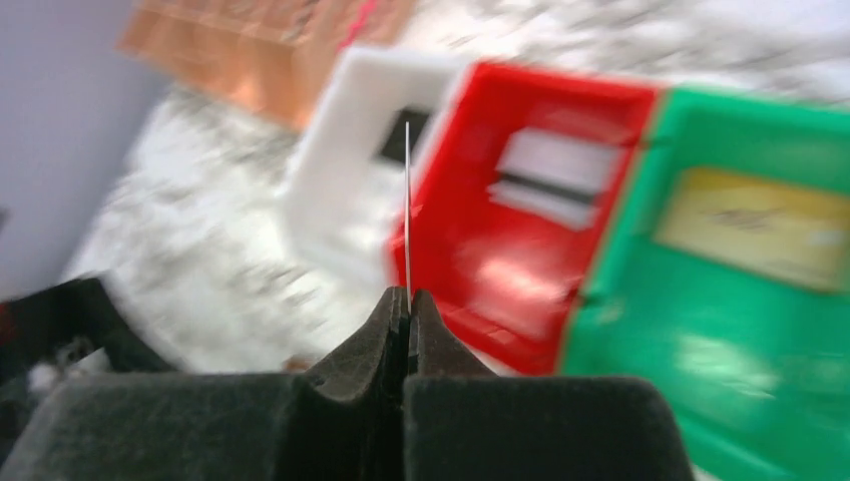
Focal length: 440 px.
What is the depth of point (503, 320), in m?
0.307
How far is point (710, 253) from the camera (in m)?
0.258
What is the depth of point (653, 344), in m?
0.264
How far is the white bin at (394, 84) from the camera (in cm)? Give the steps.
Real span ≈ 18.0 cm
Edge pixels: (325, 268), (404, 49)
Span in the image = √((404 - 325)² + (268 - 49)²) = 233 px
Depth = focal length · real span / span in the image = 440 · 18.0 / 233 = 34.0 cm
